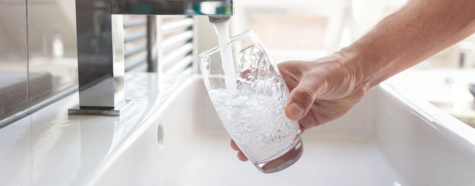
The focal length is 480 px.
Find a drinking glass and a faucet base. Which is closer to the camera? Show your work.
Drinking glass: pixel (252, 101), depth ≈ 43.5 cm
Faucet base: pixel (102, 110), depth ≈ 50.9 cm
Depths: 43.5 < 50.9
Closer to the camera: drinking glass
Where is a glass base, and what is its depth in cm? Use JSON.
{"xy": [282, 160], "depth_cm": 47.2}
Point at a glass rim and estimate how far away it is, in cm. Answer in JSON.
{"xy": [230, 43], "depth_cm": 42.9}
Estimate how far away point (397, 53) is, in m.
0.59
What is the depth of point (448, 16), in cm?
57.7
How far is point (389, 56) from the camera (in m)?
0.59
